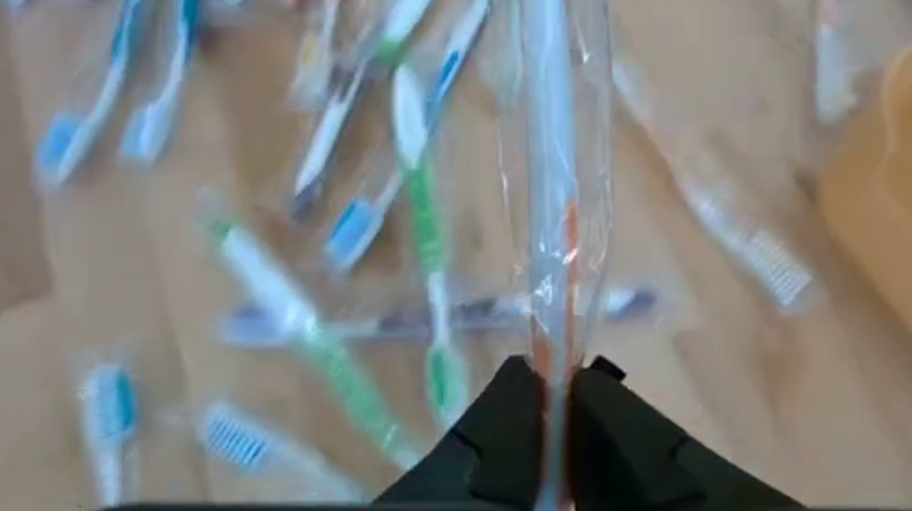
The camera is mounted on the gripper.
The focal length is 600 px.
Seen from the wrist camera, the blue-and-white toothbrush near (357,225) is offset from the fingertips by 7.2 cm left.
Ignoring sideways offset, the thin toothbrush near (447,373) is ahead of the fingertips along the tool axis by 12.6 cm.
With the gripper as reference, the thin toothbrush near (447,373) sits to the left.
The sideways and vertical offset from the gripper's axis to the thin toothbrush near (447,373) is 3.1 cm left and 6.9 cm down.
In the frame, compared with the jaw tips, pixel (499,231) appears higher.
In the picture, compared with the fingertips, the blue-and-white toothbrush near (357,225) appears higher.
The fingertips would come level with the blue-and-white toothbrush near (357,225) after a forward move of 16.2 cm.
